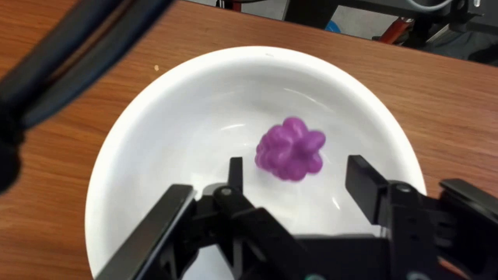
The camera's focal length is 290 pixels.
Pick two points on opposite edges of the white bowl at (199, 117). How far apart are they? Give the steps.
Physical span ≈ 19.9 cm
Edges: (92, 173), (398, 124)
Apparent span = √((398 − 92)² + (173 − 124)²) = 310 px
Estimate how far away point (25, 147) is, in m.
0.25
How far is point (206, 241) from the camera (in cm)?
11.7
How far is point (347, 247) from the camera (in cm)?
9.1
